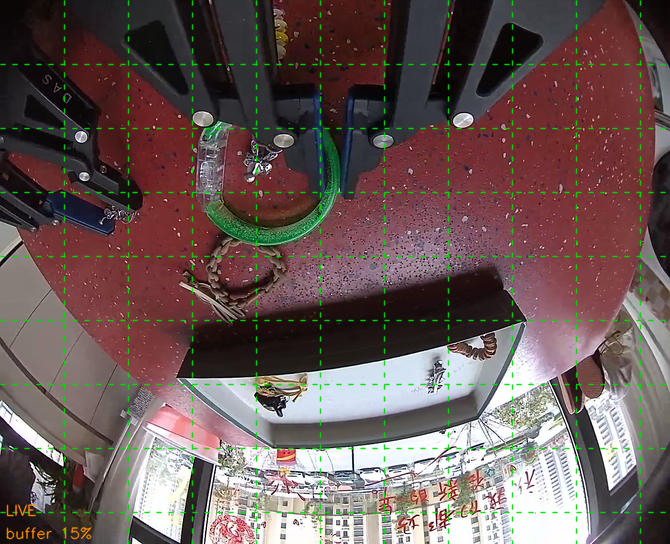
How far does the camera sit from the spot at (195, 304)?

Looks like 0.182 meters.

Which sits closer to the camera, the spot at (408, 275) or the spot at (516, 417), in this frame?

The spot at (408, 275) is nearer the lens.

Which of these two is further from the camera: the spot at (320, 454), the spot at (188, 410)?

The spot at (320, 454) is further.

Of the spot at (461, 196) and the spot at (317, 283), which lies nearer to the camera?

The spot at (461, 196) sits closer.

